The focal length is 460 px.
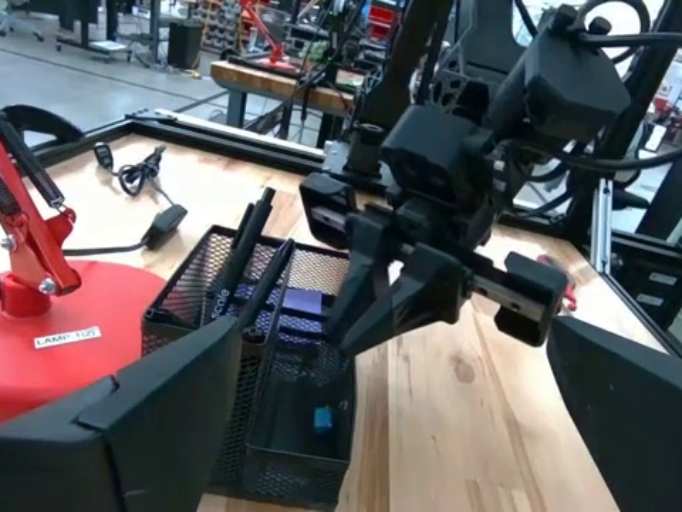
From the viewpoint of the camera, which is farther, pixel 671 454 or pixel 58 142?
pixel 58 142

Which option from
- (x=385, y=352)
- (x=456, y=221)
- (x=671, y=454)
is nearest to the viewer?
(x=671, y=454)

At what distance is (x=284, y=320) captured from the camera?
322mm

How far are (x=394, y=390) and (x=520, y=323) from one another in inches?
4.50

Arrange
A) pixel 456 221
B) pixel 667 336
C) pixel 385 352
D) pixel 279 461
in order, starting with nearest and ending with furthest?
pixel 279 461, pixel 456 221, pixel 385 352, pixel 667 336

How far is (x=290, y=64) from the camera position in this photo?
1.776 metres

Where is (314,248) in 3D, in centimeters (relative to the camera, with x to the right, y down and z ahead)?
(-2.2, -0.7, 39.8)

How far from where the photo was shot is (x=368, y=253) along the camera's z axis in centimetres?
28.7

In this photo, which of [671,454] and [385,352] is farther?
[385,352]

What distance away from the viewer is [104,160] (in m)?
0.583

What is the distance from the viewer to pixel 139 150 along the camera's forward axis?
26.32 inches

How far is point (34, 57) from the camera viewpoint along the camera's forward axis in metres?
3.845

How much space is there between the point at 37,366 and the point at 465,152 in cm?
26.6

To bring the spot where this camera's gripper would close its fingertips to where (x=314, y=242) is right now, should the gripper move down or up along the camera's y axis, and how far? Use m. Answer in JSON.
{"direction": "up", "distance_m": 0.035}

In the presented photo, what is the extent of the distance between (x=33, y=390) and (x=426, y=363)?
0.265 meters

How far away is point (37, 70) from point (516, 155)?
4205 mm

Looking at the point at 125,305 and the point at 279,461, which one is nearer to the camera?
the point at 279,461

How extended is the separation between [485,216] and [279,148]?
0.547m

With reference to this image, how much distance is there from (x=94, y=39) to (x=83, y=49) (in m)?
0.168

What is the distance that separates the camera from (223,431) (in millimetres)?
96

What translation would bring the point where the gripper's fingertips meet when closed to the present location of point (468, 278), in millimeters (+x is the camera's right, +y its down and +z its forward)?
(61, -7, 163)

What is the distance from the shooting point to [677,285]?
747 millimetres

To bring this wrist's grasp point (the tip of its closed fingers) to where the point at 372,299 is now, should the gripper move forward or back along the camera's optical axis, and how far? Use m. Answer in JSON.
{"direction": "forward", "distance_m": 0.170}

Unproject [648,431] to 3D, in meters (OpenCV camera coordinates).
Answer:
(0.052, 0.029, 0.074)

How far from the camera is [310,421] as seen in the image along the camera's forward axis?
0.290 meters

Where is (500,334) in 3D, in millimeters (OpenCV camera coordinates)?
(155, 76, 437)

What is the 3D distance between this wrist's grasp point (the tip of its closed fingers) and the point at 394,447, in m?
0.208
